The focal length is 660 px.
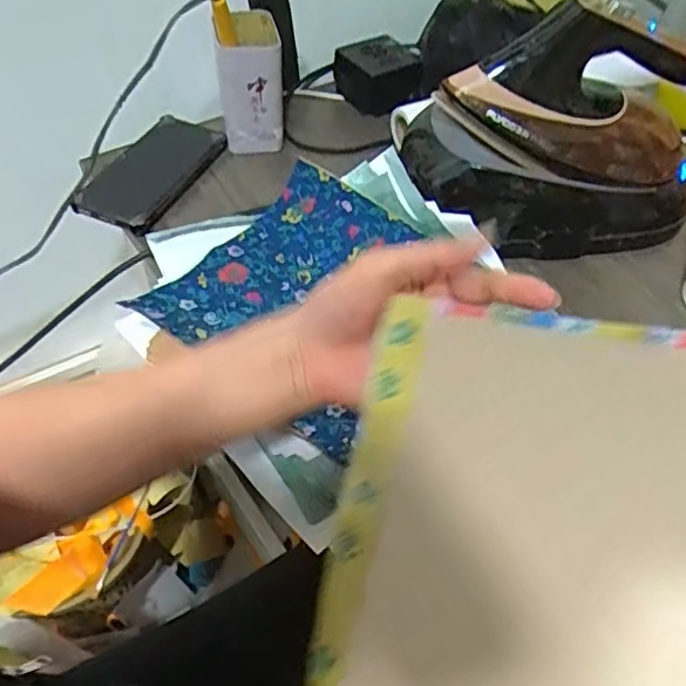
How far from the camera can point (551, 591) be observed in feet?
0.80

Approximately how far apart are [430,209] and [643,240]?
211mm

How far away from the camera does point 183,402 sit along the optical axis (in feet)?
1.23

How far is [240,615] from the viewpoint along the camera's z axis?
2.059 feet

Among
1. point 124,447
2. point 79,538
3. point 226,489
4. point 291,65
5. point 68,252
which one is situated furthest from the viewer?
point 226,489

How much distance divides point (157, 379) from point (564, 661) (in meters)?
0.25

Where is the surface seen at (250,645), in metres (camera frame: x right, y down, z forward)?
(-0.088, 0.288, 0.619)

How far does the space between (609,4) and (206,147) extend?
0.39 meters

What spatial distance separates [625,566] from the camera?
9.26 inches

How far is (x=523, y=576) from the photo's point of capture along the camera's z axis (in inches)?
9.84

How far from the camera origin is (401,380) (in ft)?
0.97

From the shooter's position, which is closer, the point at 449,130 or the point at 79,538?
the point at 449,130

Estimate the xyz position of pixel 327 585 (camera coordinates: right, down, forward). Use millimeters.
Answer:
(-7, 108, 288)

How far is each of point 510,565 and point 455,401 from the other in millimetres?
70

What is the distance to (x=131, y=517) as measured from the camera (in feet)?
3.00

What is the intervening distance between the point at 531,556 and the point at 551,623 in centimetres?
2.5

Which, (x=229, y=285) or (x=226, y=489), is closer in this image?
(x=229, y=285)

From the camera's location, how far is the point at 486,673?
9.83 inches

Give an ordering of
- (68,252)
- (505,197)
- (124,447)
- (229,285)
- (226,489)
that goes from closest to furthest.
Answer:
(124,447), (229,285), (505,197), (68,252), (226,489)

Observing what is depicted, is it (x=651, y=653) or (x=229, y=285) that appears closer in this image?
(x=651, y=653)

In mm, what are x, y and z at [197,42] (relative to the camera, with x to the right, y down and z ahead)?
(-129, -267, 608)

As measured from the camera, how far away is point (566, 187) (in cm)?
58.7

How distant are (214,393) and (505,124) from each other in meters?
0.36
